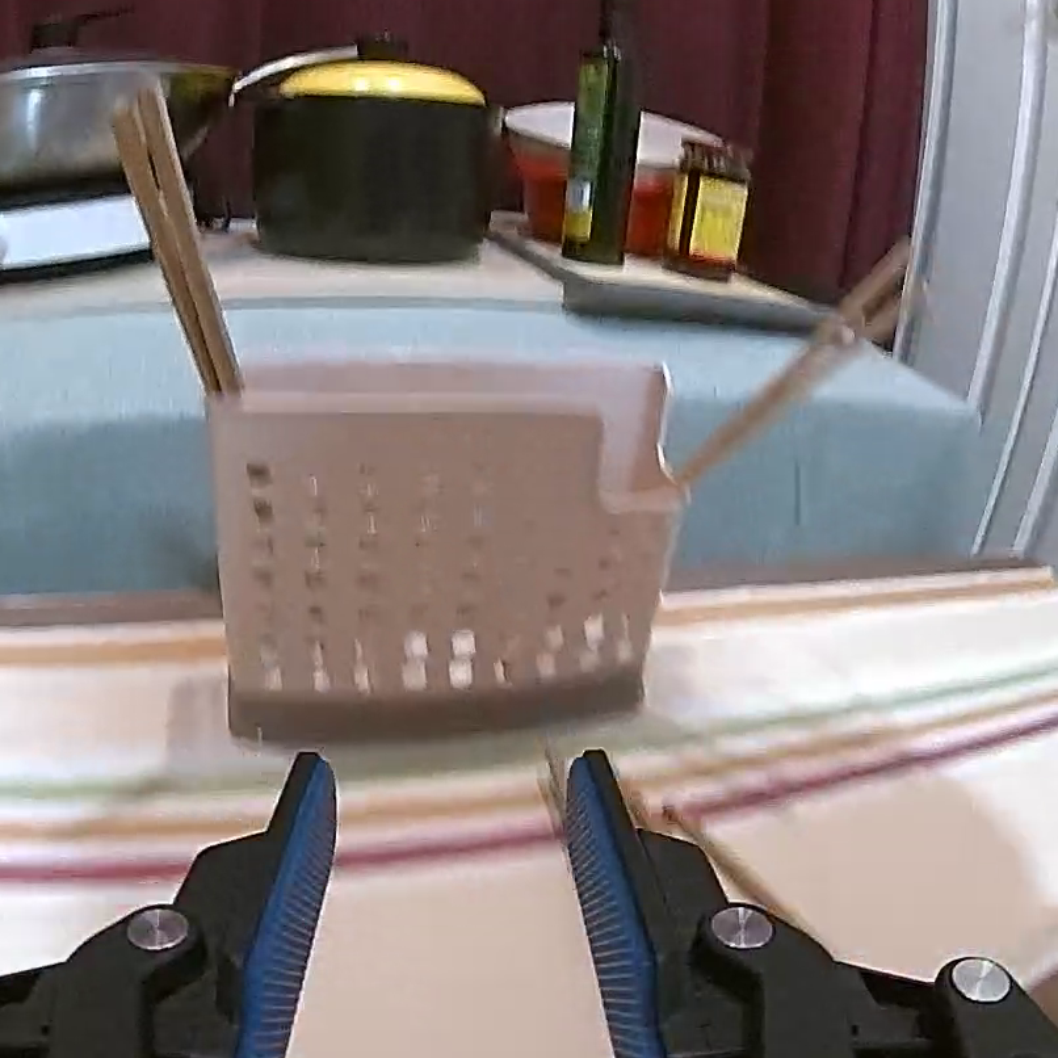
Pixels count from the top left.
Operator: Let's figure out how wide the beige perforated plastic holder located at (437, 569) is. Roughly is fine.
Robot: 18 cm.
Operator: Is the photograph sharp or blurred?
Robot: It is somewhat blurred.
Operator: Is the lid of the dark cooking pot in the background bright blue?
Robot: No, the lid is yellow.
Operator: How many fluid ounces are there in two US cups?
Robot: There are 16 US fluid ounces in two US cups.
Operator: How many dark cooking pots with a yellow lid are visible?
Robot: There is one dark cooking pot with a yellow lid.
